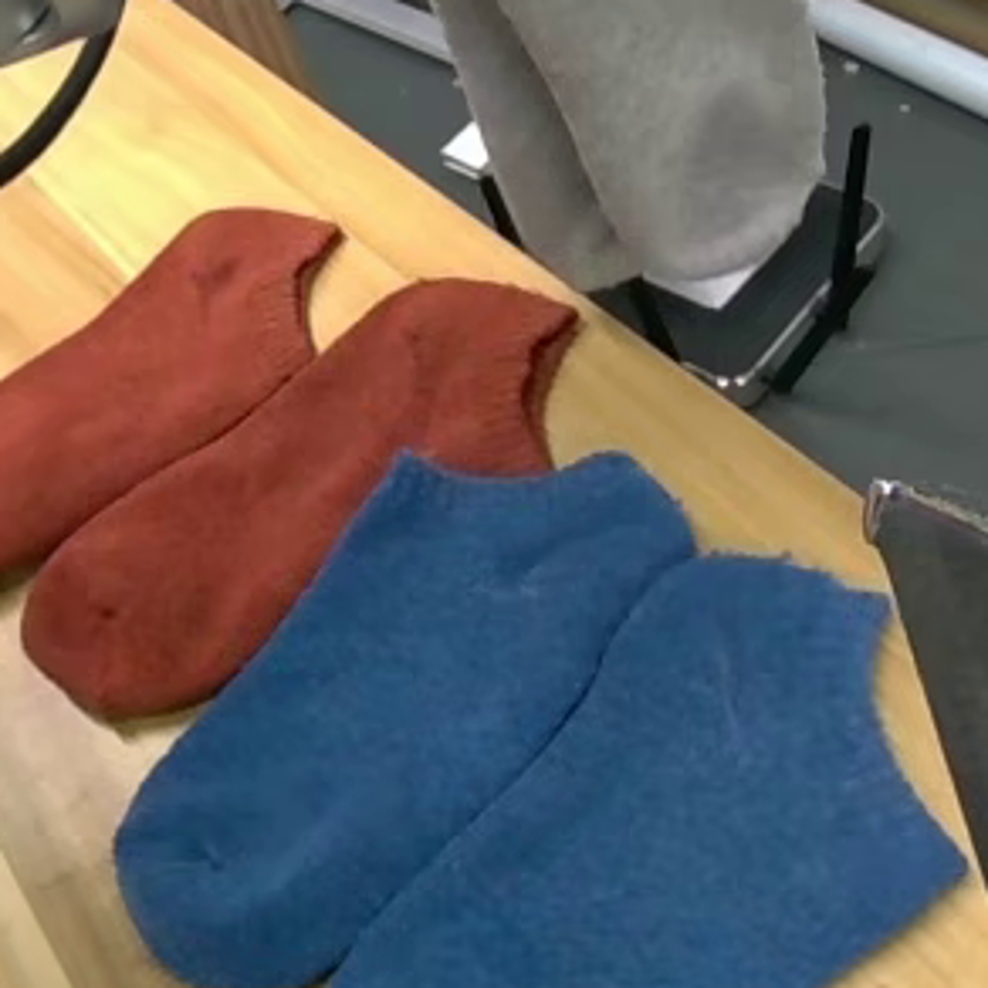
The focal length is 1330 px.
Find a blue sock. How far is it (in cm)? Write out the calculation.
Location: (458, 620)
Endpoints: (179, 972), (585, 461)
Size in the image = √((585 - 179)² + (972 - 461)²) = 653 px
Real size ≈ 16.8 cm
Distance = focal length × real size / size in the image = 1330 × 16.8 / 653 = 34.2 cm
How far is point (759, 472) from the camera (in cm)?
36.0
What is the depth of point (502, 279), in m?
0.432
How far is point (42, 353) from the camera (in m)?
0.476
